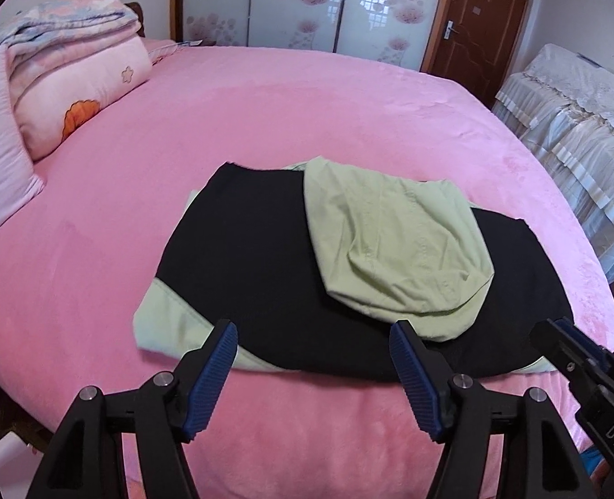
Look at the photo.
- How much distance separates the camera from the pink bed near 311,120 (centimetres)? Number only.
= 62.5
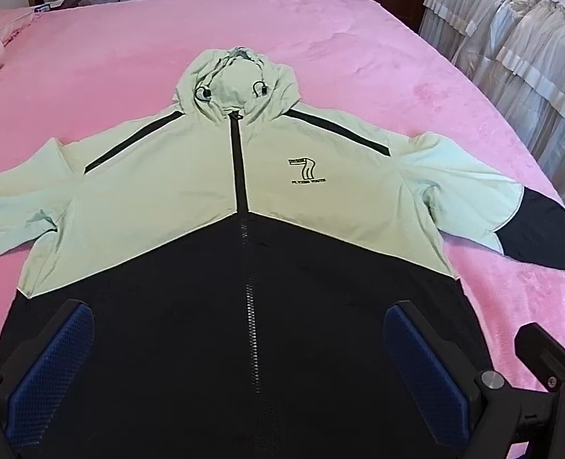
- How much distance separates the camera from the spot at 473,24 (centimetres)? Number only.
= 124.2
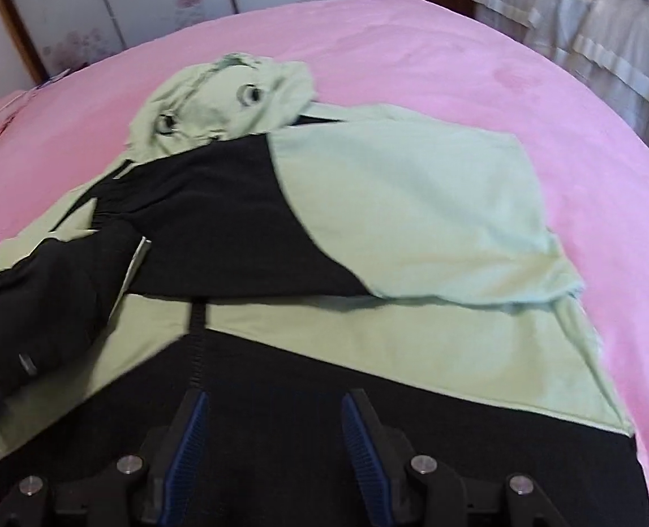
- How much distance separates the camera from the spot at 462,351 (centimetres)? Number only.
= 18.7
